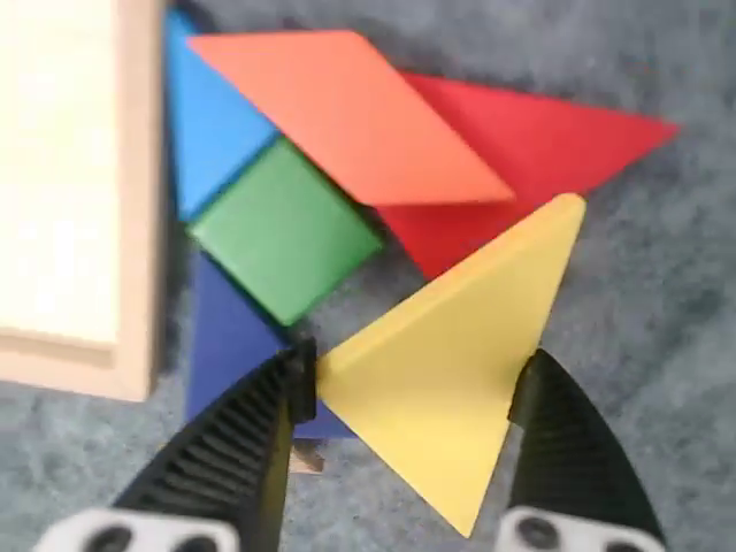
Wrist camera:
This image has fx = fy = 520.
In this picture, how far from the camera is the yellow triangle at pixel (460, 328)?
(A) 0.469 m
(B) 0.292 m
(C) 0.113 m
(D) 0.182 m
Answer: (C) 0.113 m
Estimate the distance from the camera to the surface at (397, 383).
(A) 0.119 m
(B) 0.045 m
(C) 0.073 m
Answer: (A) 0.119 m
Guess how far the surface at (304, 416) is from the lens.
(A) 0.108 m
(B) 0.050 m
(C) 0.023 m
Answer: (A) 0.108 m
nearer the camera? the surface at (220, 115) or the surface at (627, 392)
(A) the surface at (627, 392)
(B) the surface at (220, 115)
Answer: (B) the surface at (220, 115)
I need to know: is the surface at (48, 183) over 0.06 m from the camera?
(A) No
(B) Yes
Answer: (B) Yes
Please report the distance between the lens and the surface at (447, 344).
(A) 0.175 m
(B) 0.075 m
(C) 0.049 m
(D) 0.115 m
Answer: (D) 0.115 m
How far away from the viewer does the surface at (365, 384) sit?
(A) 0.201 m
(B) 0.068 m
(C) 0.117 m
Answer: (C) 0.117 m
